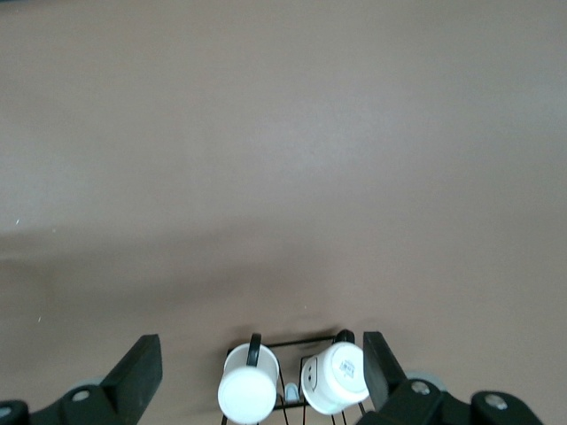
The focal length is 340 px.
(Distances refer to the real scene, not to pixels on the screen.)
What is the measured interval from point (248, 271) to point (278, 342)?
14.8 centimetres

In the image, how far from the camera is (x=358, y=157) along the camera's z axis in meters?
0.618

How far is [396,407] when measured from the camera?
0.310 ft

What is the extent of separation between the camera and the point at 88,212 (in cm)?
60.9

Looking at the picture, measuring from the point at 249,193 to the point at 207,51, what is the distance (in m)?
0.254

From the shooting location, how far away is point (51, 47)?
57.5 centimetres

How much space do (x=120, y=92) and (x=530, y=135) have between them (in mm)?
736

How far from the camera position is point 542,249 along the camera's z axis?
2.102 ft

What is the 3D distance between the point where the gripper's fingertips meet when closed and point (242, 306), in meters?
0.490

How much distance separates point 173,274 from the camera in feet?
2.050

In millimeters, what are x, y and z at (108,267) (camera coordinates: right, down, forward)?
(-322, 98, 619)

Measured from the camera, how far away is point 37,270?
61.6 centimetres

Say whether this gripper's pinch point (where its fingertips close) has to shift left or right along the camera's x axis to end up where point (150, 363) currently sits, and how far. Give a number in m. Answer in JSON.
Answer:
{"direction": "left", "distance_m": 0.044}

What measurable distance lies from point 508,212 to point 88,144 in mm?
771

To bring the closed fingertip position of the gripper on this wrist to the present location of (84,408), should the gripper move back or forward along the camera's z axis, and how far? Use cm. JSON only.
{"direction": "back", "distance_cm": 6.7}

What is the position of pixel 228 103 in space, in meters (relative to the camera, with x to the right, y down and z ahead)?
(-0.101, -0.195, 0.601)

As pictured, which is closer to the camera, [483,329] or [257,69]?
[257,69]

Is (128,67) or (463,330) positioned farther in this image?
(463,330)

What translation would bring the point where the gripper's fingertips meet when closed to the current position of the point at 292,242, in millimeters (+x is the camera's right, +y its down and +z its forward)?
(24, -8, 463)

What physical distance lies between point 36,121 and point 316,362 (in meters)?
0.625

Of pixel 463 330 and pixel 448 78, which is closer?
pixel 448 78

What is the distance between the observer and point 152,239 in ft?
2.025

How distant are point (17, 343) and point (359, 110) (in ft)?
2.481

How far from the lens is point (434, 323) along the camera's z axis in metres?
0.649

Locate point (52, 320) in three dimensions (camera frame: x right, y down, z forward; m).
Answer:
(-0.429, 0.197, 0.625)
